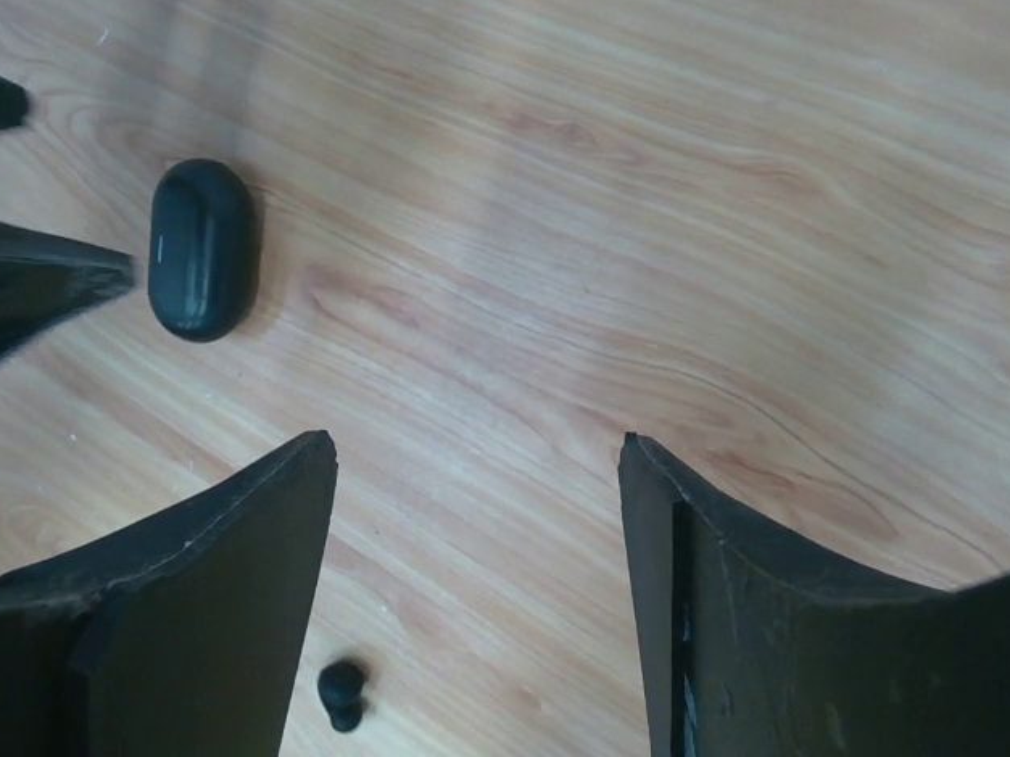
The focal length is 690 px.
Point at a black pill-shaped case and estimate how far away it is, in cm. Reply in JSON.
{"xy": [205, 234], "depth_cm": 24.4}
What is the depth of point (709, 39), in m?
0.191
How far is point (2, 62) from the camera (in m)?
0.299
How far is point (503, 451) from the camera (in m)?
0.235
